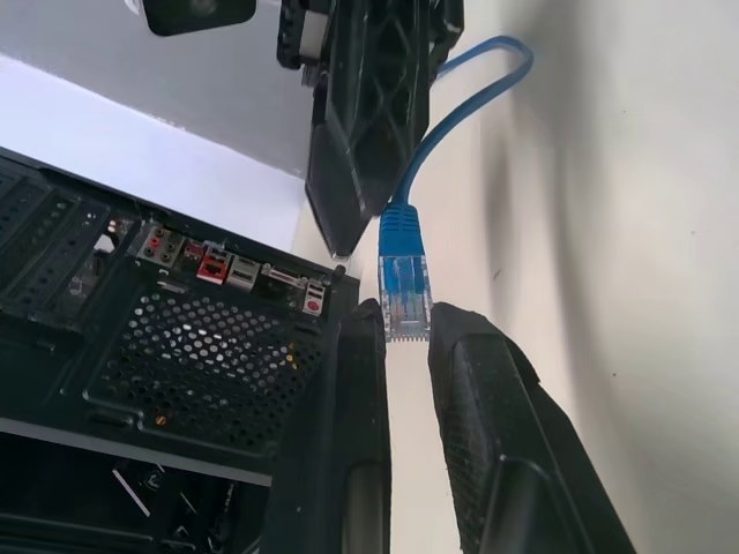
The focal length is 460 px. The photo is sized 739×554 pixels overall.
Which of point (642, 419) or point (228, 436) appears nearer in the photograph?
point (642, 419)

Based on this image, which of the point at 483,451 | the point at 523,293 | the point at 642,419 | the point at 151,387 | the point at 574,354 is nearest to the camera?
the point at 483,451

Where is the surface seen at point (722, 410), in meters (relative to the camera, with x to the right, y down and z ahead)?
(0.082, 0.031, 0.104)

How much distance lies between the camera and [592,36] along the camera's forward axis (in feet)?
0.655

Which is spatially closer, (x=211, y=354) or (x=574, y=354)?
(x=574, y=354)

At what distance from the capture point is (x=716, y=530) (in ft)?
0.320

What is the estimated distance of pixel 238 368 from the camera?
30.0 centimetres

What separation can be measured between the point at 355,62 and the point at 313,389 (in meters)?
0.073

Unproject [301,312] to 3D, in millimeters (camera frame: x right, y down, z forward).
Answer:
(-52, 26, 355)

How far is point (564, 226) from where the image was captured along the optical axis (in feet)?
0.577

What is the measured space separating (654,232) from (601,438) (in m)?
0.064

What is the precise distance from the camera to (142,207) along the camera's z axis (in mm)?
352

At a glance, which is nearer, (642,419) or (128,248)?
(642,419)

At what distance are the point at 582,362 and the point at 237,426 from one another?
0.673 feet

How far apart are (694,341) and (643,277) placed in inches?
1.01

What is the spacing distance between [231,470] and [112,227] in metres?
0.194

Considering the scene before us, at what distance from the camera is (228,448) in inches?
10.34

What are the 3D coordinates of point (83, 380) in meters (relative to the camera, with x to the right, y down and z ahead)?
(-0.159, 0.057, 0.252)

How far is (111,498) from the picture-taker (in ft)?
1.669

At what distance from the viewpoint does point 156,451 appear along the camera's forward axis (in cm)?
24.5

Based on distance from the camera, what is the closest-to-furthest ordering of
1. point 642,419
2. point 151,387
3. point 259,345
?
point 642,419, point 151,387, point 259,345

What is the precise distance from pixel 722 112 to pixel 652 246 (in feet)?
0.141

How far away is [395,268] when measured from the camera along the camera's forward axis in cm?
10.7
